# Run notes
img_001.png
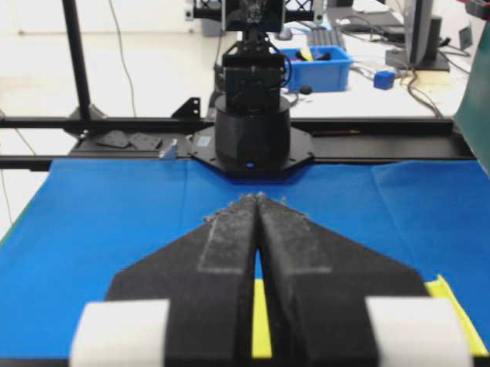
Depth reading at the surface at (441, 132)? 87.6 centimetres
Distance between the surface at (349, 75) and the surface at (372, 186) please 54.3 centimetres
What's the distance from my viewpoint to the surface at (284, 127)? 72.1 centimetres
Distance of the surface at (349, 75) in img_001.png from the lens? 119.0 centimetres
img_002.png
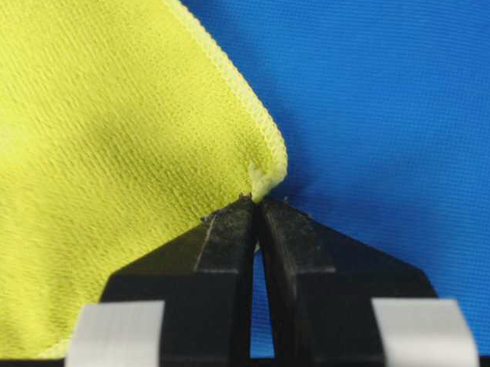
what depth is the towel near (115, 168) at 17.3 centimetres
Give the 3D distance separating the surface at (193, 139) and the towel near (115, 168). 2.8 centimetres
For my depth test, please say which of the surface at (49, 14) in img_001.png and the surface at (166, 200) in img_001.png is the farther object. The surface at (49, 14) in img_001.png
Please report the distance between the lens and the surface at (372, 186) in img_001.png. 71.6 centimetres
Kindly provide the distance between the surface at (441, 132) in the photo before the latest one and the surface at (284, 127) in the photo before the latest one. 32.4 centimetres
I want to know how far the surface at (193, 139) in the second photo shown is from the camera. 17.4 centimetres
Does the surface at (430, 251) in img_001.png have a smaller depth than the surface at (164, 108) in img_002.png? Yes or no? No
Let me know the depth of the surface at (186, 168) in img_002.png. 17.3 centimetres
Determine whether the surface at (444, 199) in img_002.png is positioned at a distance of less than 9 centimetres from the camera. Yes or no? No
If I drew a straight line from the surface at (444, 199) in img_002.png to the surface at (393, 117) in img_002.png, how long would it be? 3.1 centimetres
